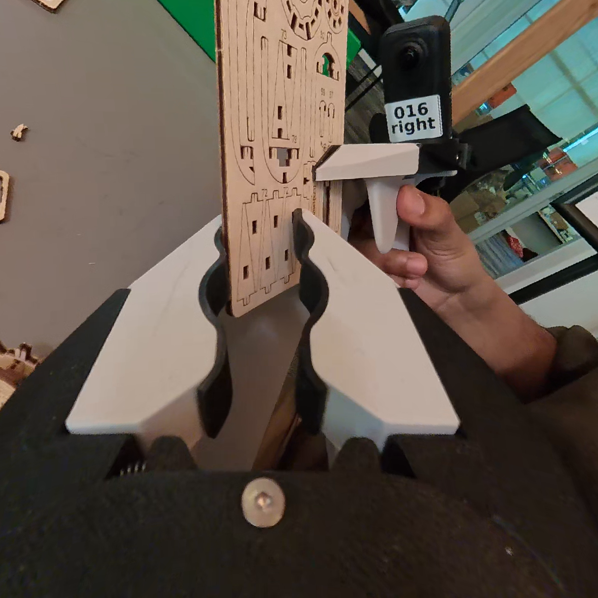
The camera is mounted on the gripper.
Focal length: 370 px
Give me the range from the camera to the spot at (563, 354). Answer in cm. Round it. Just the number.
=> 36
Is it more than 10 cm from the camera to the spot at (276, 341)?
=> Yes.
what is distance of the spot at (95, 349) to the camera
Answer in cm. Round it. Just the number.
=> 8
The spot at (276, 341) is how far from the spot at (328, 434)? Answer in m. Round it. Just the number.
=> 0.16
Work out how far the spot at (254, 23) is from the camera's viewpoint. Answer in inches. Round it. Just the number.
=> 4
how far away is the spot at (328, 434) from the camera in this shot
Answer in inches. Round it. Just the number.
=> 3
